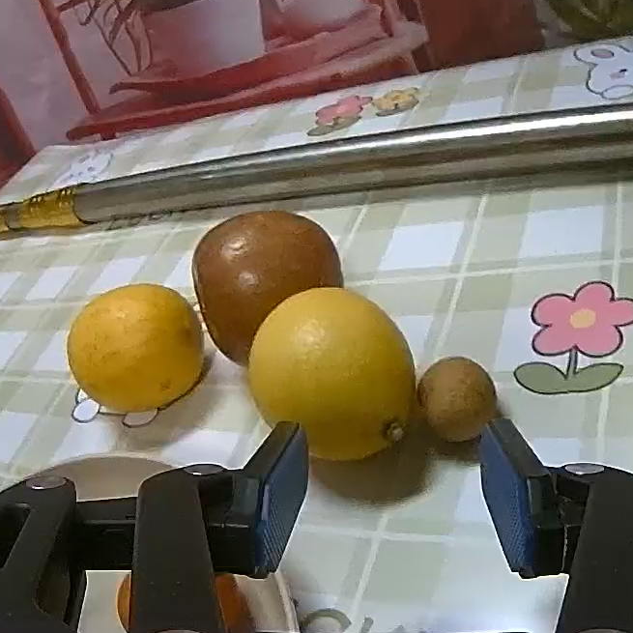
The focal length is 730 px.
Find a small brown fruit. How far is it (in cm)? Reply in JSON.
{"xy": [456, 385], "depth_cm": 23.4}
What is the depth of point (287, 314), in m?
0.24
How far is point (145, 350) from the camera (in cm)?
28.2
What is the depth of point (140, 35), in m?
0.75
